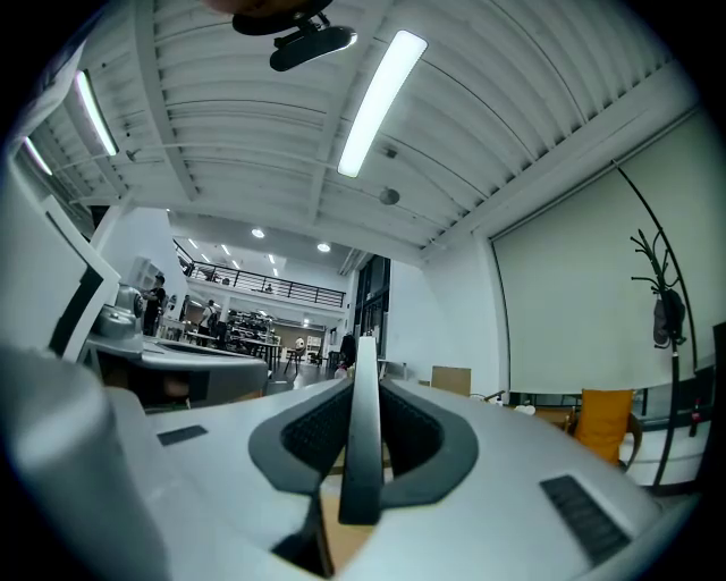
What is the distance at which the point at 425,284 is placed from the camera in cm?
281.9

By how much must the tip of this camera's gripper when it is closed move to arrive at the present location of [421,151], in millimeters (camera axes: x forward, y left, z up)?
(1247, -555, 1449)

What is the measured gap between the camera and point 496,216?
1661 millimetres

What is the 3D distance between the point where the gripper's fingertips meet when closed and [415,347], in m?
2.84

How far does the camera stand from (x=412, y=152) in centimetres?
137.0

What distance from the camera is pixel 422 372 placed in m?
2.39

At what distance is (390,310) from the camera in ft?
12.43

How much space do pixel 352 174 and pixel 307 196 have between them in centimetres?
94.3

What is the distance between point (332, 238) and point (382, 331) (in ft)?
9.76

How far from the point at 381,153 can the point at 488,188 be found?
51.93 inches

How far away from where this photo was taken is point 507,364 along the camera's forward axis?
4.657 ft

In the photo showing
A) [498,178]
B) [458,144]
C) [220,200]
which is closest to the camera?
[458,144]

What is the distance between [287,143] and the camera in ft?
4.25

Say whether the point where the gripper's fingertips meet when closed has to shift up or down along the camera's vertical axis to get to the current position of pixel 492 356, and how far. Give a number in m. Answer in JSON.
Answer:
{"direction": "down", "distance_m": 0.604}

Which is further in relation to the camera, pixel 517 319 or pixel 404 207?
pixel 404 207

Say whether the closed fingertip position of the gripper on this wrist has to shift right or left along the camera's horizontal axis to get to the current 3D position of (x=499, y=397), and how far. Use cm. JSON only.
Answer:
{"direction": "right", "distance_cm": 116.4}

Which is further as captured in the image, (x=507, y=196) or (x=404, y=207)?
(x=404, y=207)

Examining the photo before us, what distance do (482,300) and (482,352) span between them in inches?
23.19

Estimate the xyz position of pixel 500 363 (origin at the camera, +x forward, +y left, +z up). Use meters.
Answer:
(1.402, -1.374, -0.714)

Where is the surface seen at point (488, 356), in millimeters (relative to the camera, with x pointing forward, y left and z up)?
(1520, -1294, -669)

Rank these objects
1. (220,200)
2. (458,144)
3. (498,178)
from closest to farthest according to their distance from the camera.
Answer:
(458,144) < (498,178) < (220,200)

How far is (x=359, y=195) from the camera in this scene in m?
1.97

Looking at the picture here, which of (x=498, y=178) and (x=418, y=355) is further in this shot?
(x=418, y=355)

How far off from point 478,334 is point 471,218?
4.865 ft

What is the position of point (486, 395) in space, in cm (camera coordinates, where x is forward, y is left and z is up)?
(140.0, -124.6, -105.6)

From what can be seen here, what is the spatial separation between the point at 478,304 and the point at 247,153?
10.272 feet

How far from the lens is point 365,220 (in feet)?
7.91
